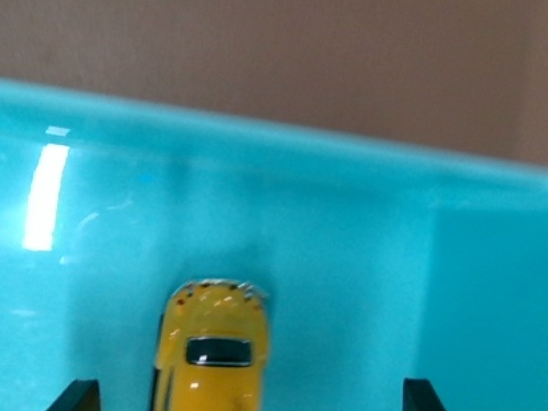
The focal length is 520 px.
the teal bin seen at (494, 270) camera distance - 215 mm
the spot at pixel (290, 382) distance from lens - 236 mm
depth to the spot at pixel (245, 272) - 225 mm
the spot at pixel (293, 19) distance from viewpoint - 227 mm
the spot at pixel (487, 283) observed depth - 218 mm
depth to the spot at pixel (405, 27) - 238 mm
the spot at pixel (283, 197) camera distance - 226 mm
